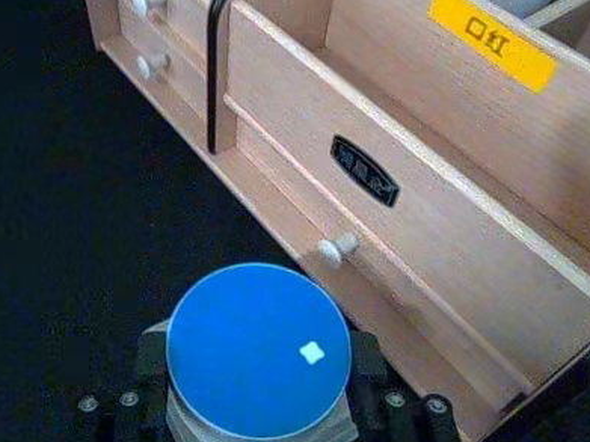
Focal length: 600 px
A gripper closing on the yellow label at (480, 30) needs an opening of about 13 mm.
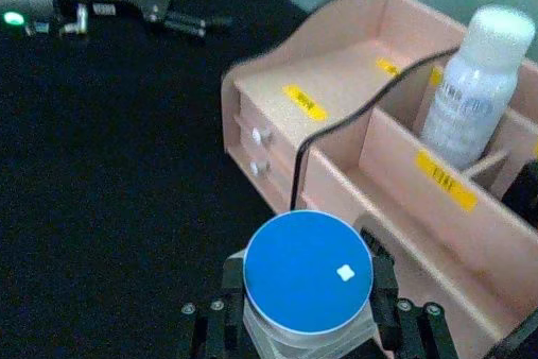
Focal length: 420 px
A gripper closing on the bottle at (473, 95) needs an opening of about 42 mm.
